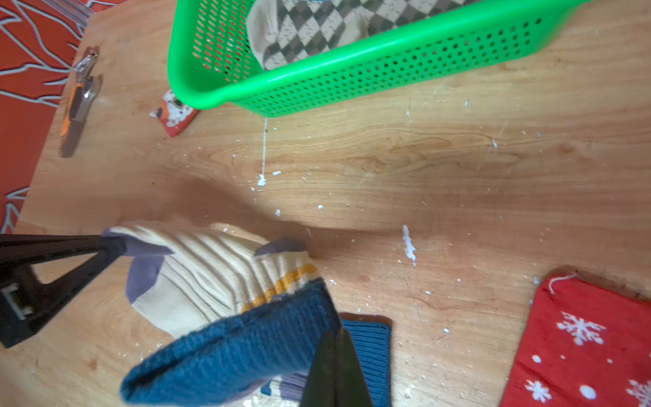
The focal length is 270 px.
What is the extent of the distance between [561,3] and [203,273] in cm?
32.5

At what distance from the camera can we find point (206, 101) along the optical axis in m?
0.23

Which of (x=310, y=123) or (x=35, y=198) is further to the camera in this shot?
(x=35, y=198)

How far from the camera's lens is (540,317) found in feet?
0.58

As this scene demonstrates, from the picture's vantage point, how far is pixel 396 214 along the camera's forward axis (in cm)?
23.8

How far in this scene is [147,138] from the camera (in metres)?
0.42

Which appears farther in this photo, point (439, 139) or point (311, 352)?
point (439, 139)

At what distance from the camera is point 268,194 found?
0.30m

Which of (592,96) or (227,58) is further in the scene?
(227,58)

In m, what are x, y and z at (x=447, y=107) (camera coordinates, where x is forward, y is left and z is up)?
(0.239, -0.112, 0.082)

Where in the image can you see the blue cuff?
(230, 357)

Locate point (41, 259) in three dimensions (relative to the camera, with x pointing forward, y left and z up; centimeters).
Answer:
(22.6, 22.5, -4.1)

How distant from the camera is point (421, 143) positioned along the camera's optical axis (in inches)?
9.52

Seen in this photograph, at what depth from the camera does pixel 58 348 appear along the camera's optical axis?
391 mm

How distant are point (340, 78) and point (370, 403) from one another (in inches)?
8.30

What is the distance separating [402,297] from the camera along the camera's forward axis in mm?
222

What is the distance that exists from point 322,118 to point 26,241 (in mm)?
268

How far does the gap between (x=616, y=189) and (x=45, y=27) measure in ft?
3.27
